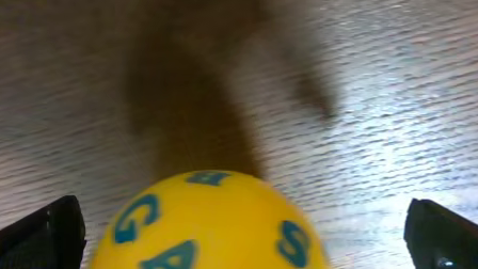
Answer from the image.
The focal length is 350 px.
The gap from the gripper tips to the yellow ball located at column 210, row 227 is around 2.3 cm.
